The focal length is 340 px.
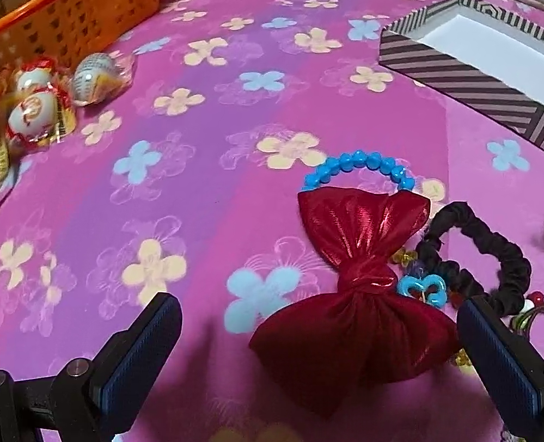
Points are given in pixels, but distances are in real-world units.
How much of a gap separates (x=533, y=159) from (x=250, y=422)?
0.257 metres

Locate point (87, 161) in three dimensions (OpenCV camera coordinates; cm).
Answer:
(-14.8, -4.5, 23.4)

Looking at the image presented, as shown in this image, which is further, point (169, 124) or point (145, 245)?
point (169, 124)

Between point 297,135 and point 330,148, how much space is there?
0.025 metres

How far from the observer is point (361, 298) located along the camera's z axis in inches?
5.27

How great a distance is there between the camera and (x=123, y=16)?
0.366m

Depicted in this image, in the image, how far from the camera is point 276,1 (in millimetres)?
389

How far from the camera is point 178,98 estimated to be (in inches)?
10.46

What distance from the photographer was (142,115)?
258 mm

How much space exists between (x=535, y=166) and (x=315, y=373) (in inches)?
8.54

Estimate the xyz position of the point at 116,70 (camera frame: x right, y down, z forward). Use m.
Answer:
(-0.153, -0.139, 0.273)

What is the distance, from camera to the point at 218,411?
132 millimetres

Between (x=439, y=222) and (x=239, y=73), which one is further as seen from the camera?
(x=239, y=73)

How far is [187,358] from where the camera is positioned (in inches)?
5.80

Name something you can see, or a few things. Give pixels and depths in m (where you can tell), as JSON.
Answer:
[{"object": "glossy bow", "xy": [355, 288], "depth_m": 0.136}, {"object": "black scrunchie", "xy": [476, 249], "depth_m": 0.162}, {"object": "blue beaded bracelet", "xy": [357, 161]}, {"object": "pink flowered bed cover", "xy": [104, 190], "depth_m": 0.214}]

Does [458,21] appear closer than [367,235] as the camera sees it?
No

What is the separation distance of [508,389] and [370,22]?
15.21 inches

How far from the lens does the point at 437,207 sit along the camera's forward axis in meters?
0.181
